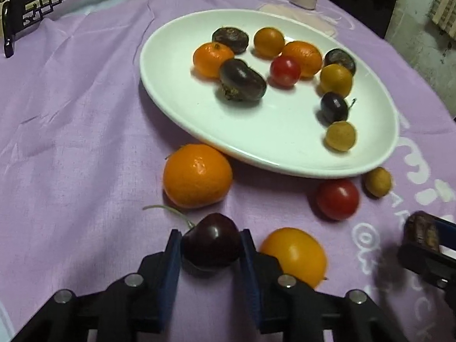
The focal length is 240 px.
Input: Let's figure out how wide the mandarin at (x=197, y=177) is.
Output: Approx. 1.5 inches.
Input: Identify the one closer to the camera: the dark red cherry at (x=211, y=245) or the red tomato at (x=337, y=199).
Output: The dark red cherry.
Input: Would you say the longan at (x=378, y=181) or the oval orange fruit at (x=294, y=257) is farther from the camera?
Output: The longan.
